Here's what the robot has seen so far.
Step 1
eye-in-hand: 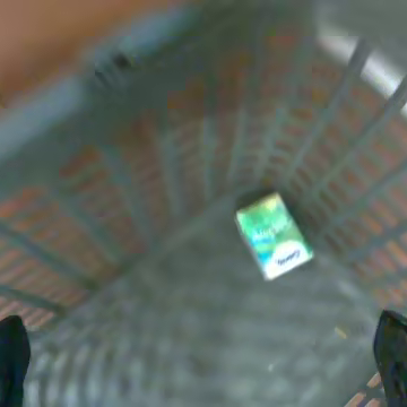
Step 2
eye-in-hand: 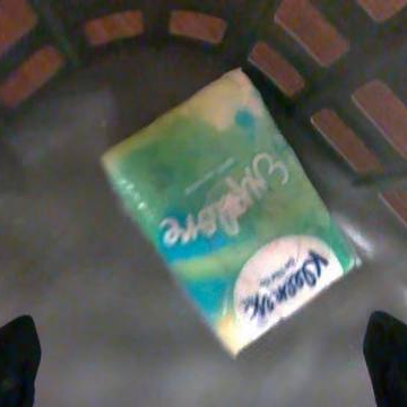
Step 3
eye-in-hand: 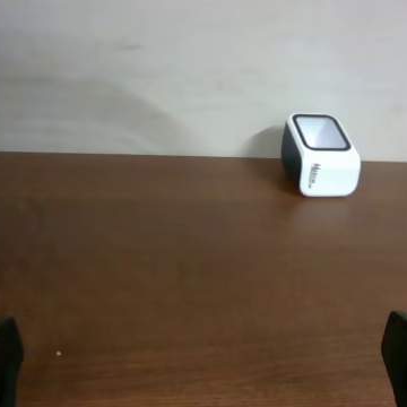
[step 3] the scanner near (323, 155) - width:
11.4 centimetres
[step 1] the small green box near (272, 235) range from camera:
36.6 centimetres
